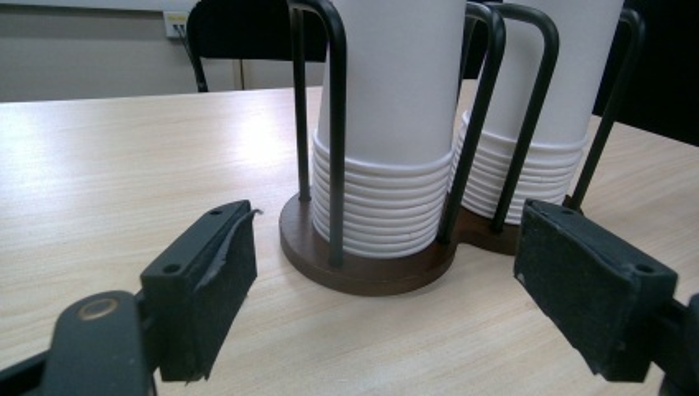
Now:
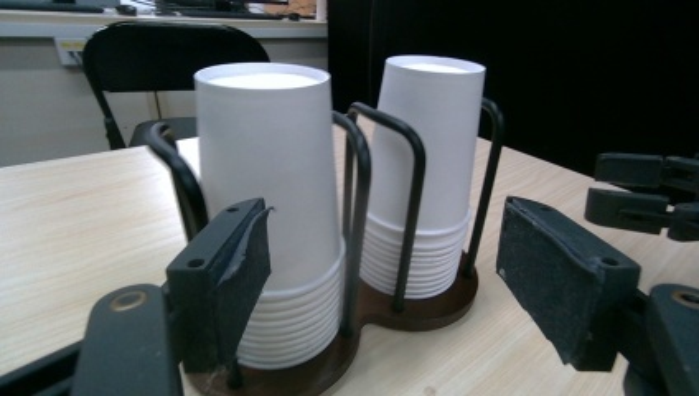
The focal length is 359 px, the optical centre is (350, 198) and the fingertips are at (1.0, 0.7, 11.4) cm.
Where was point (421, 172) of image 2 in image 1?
[550, 66]
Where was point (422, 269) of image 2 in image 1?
[530, 190]
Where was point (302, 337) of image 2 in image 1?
[404, 227]
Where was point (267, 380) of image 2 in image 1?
[367, 264]
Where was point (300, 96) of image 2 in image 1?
out of view
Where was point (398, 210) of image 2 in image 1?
[511, 121]
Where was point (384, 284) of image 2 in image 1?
[484, 206]
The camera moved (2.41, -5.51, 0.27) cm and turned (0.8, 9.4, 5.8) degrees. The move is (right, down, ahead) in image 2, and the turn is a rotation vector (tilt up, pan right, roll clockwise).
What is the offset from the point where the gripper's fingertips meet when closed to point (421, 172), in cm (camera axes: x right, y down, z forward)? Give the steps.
Same point in image 1: (550, 66)
Lens distortion: small
With the camera's turn undone = (550, 66) rotated by (-0.8, -9.4, -5.8) degrees = (465, 65)
Parallax in y = 65 - 172 = -107 px
Pixels from centre = 65 - 198 = -133 px
Depth = (focal length * move down - pixels from centre * move ahead) / parallax = (359 * (-5.51) - (-133) * 0.27) / (-107) = (-1978.09 - (-35.91)) / (-107) = -1942.18 / (-107) = 18.2 cm
Right of the camera = (x - centre x) * depth / focal length = (421 - 350) * 18.2 / 359 = 3.6 cm
Down from the camera = (y - centre y) * depth / focal length = (172 - 198) * 18.2 / 359 = -1.3 cm
From the fingertips = (right, down, depth) - fingertips = (3.6, -1.3, 18.2) - (1.0, 0.7, 11.4) = (2.6, -2.0, 6.8) cm
Is that point where the fingertips would close? no
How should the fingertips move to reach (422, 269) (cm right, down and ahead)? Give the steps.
Same point in image 1: (530, 190)
Lens distortion: small
With the camera's turn undone = (530, 190) rotated by (-0.8, -9.4, -5.8) degrees = (460, 181)
Parallax in y = 181 - 269 = -88 px
Pixels from centre = 181 - 198 = -17 px
Depth = (focal length * move down - pixels from centre * move ahead) / parallax = (359 * (-5.51) - (-17) * 0.27) / (-88) = (-1978.09 - (-4.59)) / (-88) = -1973.5 / (-88) = 22.4 cm
Right of the camera = (x - centre x) * depth / focal length = (422 - 350) * 22.4 / 359 = 4.5 cm
Down from the camera = (y - centre y) * depth / focal length = (269 - 198) * 22.4 / 359 = 4.4 cm
From the fingertips = (right, down, depth) - fingertips = (4.5, 4.4, 22.4) - (1.0, 0.7, 11.4) = (3.5, 3.7, 11.0) cm
Is that point where the fingertips would close? no
